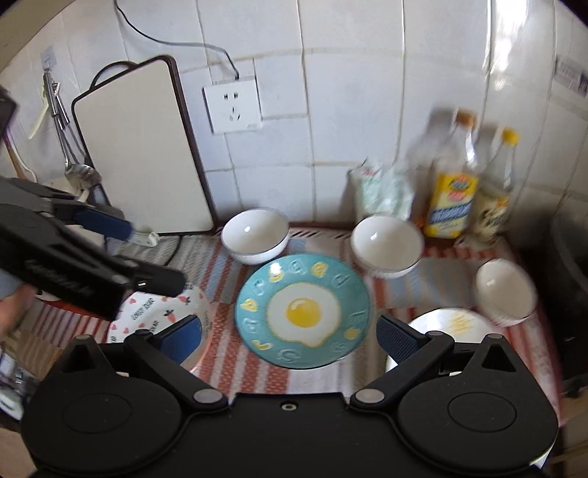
The photo places the point at (186, 271) at a depth of 49.5 centimeters.
The photo places the point at (86, 89) at a depth of 35.5 centimeters.
The photo places the point at (280, 48) at a depth of 31.8 centimeters.
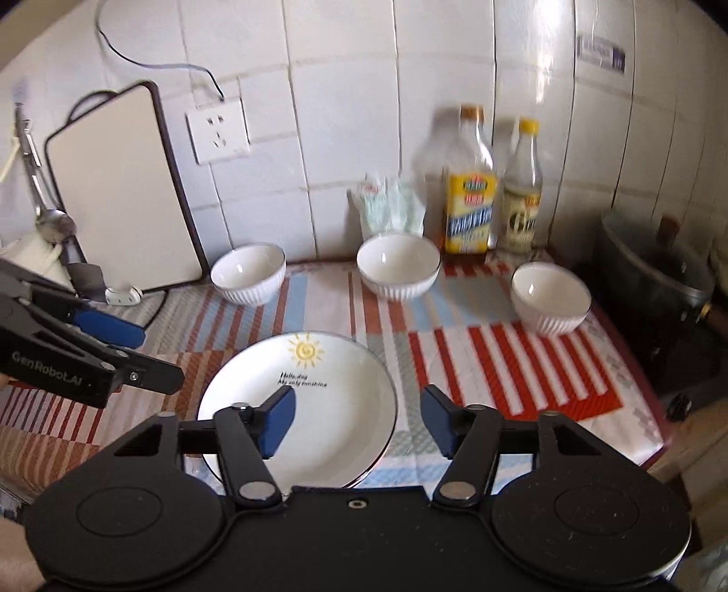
The photo places the point at (628, 230) at a depth of 46.2 centimeters.
The photo places the point at (247, 173) at a depth of 47.8 centimeters.
The photo places the point at (114, 122) at a depth of 36.2 centimeters.
